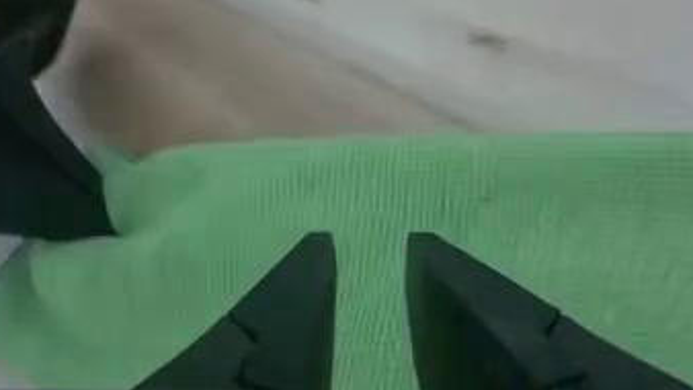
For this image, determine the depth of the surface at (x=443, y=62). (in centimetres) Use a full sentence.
The surface at (x=443, y=62) has a depth from the camera of 20.1 cm.

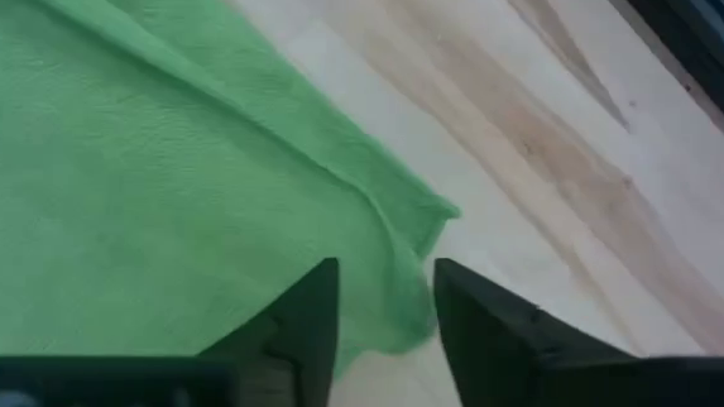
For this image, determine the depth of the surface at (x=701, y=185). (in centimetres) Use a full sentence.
The surface at (x=701, y=185) has a depth from the camera of 19.7 cm.

